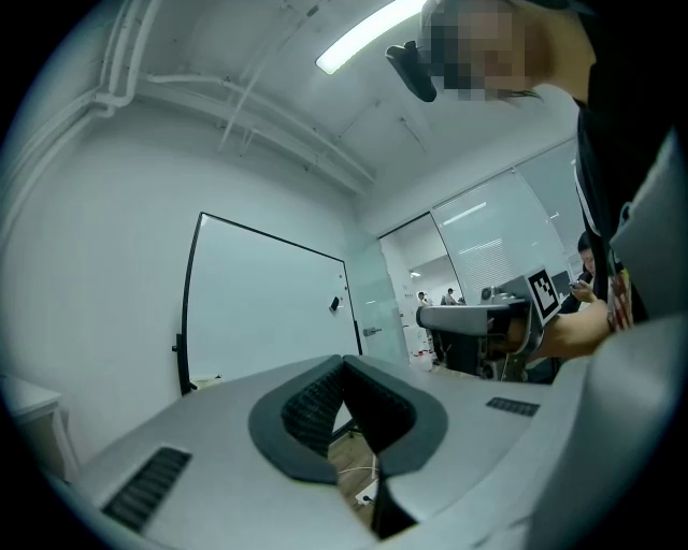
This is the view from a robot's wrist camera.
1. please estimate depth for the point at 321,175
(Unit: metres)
2.23 metres.
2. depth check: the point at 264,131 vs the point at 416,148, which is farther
The point at 416,148.
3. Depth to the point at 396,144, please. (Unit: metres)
1.91 metres.
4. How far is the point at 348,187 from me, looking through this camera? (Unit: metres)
2.32 metres.
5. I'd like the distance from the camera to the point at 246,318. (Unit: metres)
0.61 metres.
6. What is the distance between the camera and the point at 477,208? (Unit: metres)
1.42 metres.
